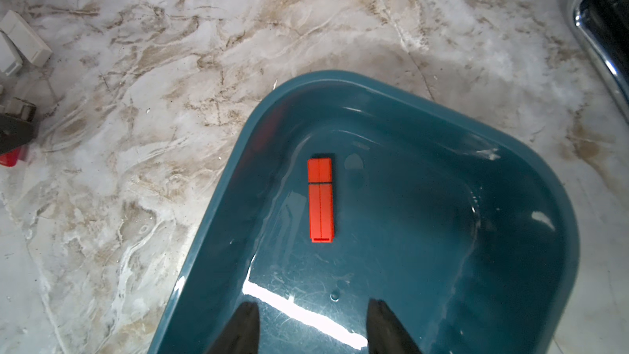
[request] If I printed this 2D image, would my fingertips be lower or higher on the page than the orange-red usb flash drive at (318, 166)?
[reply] Lower.
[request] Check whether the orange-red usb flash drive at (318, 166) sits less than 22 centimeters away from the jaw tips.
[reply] Yes.
